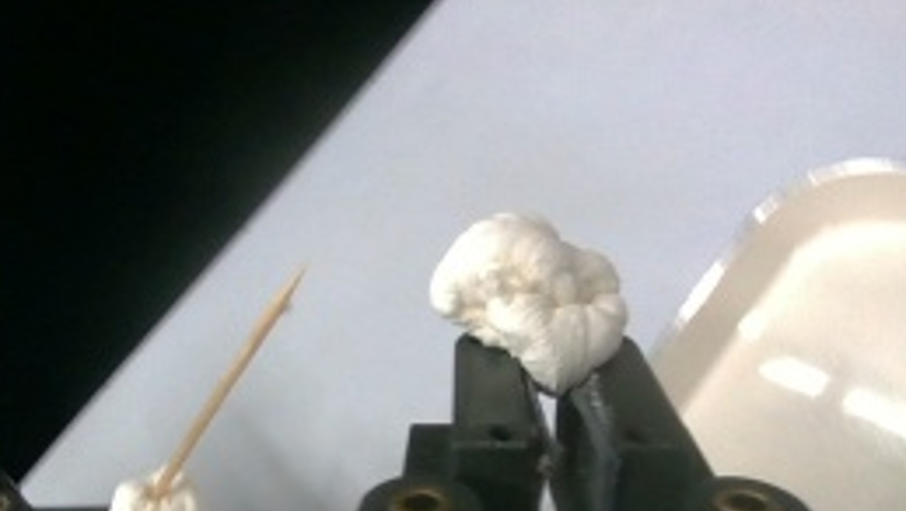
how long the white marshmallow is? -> Roughly 2.8 cm at its longest.
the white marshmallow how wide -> My estimate is 1.8 cm.
